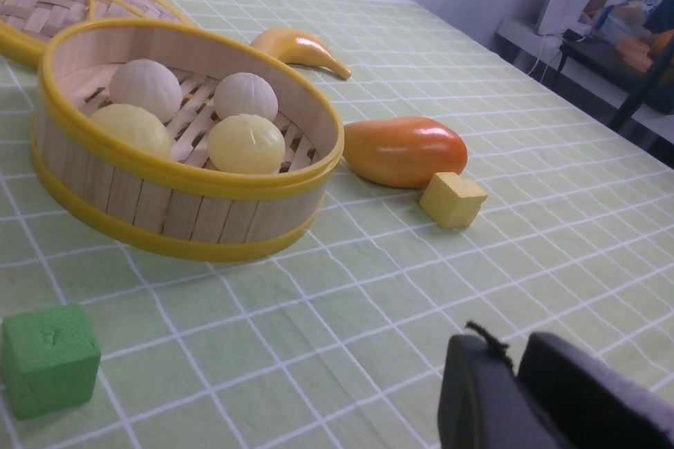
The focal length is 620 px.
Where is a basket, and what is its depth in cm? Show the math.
Location: (191, 211)
Edges: (40, 91), (323, 193)
Size in the image = √((323 − 40)² + (193 − 91)²) = 301 px
Physical size ≈ 19.5 cm
Distance = focal length × physical size ÷ size in the image = 620 × 19.5 ÷ 301 = 40.2 cm
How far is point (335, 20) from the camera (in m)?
0.903
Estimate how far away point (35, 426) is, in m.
0.283
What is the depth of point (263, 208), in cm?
39.6
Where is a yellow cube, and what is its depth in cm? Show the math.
Location: (451, 199)
Edges: (427, 187), (475, 215)
Size in the image = √((475 − 427)² + (215 − 187)²) = 56 px
Physical size ≈ 4.7 cm
Distance = focal length × physical size ÷ size in the image = 620 × 4.7 ÷ 56 = 52.0 cm
